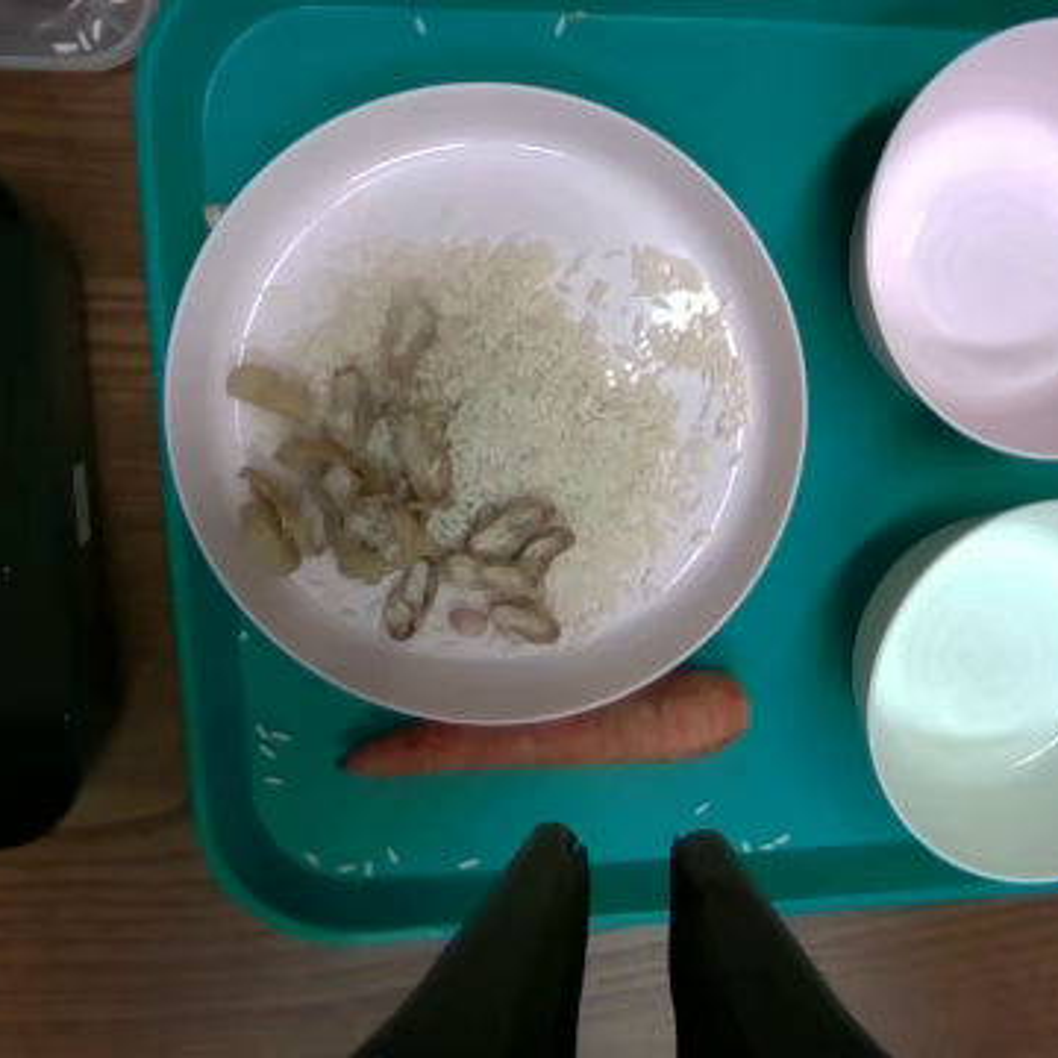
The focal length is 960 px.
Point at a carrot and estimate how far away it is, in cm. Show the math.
Pixel: (677, 721)
Endpoints: (374, 775), (749, 703)
Apparent span = sqrt((749 - 374)^2 + (775 - 703)^2) = 382 px
Physical span ≈ 12.0 cm
Distance = focal length * physical span / apparent span = 960 * 12.0 / 382 = 30.2 cm
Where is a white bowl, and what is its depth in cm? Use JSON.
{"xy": [1044, 665], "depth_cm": 33.2}
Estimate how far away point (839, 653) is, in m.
0.325
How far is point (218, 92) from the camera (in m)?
0.272
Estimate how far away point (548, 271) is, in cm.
28.9
